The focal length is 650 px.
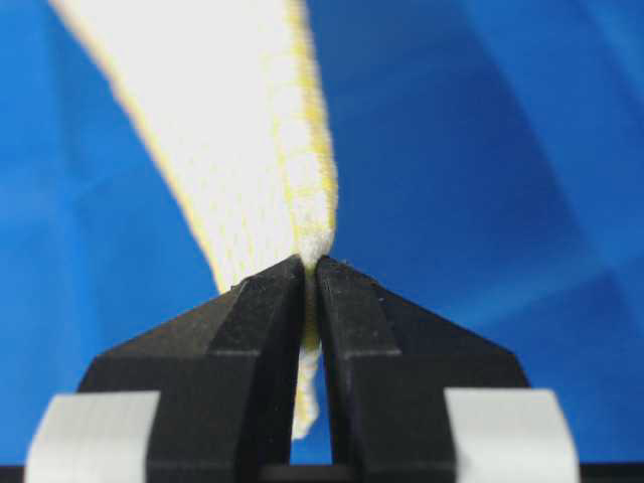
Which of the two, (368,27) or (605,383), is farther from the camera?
(368,27)

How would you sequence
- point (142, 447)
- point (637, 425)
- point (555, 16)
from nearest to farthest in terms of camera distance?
point (142, 447), point (637, 425), point (555, 16)

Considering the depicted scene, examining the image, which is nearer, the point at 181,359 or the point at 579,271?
the point at 181,359

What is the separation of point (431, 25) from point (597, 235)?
138mm

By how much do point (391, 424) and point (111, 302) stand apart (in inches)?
10.44

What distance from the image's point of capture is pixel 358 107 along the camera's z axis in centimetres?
33.2

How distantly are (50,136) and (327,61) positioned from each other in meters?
0.154

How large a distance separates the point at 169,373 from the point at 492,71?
28.7 centimetres

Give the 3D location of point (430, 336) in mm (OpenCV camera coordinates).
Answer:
(16, 12, 93)

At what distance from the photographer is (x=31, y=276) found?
32.6cm

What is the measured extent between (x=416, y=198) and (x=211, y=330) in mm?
225

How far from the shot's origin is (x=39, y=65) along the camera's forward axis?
0.372 meters

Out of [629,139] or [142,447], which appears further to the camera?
[629,139]

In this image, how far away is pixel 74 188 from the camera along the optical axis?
339 mm

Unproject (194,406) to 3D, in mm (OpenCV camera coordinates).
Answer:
(-14, 18, 74)

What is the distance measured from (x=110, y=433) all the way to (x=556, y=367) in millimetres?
239

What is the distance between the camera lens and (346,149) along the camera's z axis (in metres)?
0.325

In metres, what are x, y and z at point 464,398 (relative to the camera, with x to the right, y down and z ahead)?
(0.017, 0.017, 0.076)

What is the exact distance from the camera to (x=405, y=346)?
89 mm

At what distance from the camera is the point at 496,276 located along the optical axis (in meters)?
0.290

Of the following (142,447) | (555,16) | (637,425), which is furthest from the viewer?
(555,16)

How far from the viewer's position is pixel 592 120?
0.308 meters

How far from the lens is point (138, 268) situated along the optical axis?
0.318 metres
